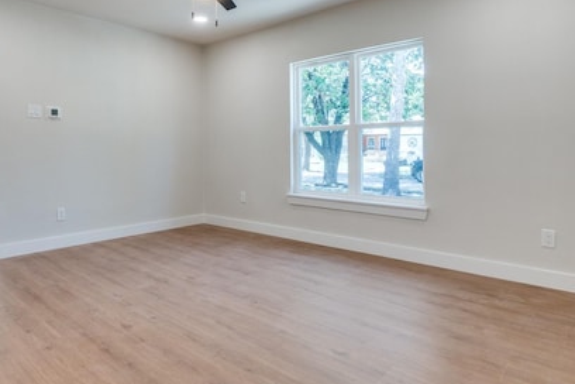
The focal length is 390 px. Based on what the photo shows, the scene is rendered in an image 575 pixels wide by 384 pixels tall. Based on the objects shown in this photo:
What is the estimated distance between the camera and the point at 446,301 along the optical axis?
292 cm

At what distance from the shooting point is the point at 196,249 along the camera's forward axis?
4.26 metres

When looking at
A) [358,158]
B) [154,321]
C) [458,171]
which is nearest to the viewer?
[154,321]

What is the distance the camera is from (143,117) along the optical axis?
16.0ft

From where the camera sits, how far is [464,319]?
8.61 ft

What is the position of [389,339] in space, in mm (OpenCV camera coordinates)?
(561, 811, 2358)

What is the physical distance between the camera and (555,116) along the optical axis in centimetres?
305

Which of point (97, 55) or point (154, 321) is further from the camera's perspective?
point (97, 55)

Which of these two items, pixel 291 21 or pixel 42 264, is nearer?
pixel 42 264

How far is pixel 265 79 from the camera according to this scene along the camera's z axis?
4.88 meters

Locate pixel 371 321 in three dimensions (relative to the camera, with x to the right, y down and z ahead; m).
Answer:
(0.51, 0.79, 2.59)

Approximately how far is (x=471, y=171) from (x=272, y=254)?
6.55ft

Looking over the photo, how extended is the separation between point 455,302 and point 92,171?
3.89 meters

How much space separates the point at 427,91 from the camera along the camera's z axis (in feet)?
11.9

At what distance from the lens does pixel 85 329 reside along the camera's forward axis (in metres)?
2.38

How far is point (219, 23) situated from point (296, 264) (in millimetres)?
2931

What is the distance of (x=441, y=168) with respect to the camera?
3.63 meters

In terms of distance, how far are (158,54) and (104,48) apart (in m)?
0.73

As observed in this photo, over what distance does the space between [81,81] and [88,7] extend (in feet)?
2.65

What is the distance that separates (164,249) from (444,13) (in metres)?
3.57

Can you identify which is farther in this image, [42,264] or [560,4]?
[42,264]

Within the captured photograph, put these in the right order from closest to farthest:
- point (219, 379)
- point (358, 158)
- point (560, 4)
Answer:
point (219, 379) → point (560, 4) → point (358, 158)

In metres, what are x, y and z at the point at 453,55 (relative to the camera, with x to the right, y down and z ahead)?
(1.44, -1.20, 3.46)
